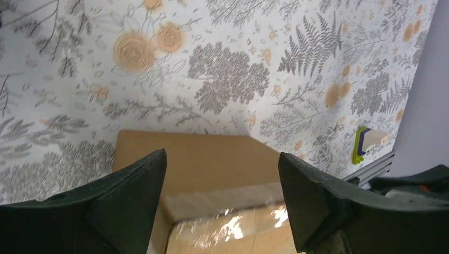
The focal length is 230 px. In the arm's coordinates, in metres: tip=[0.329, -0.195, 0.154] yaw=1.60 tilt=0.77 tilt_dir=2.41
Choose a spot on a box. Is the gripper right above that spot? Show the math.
Box: pixel (222, 182)
Going straight down, the gripper lands at: (155, 110)
Error right in the image ~ 0.014 m
Error up in the image ~ -0.036 m
Image right, in the arm's axes = (cos(yaw), sin(yaw)) = (cos(1.60), sin(1.60)) = (-0.029, 1.000)
Image up, in the arm's axes = (-sin(yaw), cos(yaw)) = (-1.000, -0.029)
Move = error right * image right + error up * image up = 0.014 * (-0.029, 1.000) + (-0.036) * (-1.000, -0.029) = (0.036, 0.015) m
Goal = tip + move = (0.329, -0.195) + (0.036, 0.015) = (0.365, -0.180) m
Length of the move = sqrt(0.036**2 + 0.015**2) = 0.039 m
Lined up (within 0.02 m)? 0.039 >= 0.02, so no
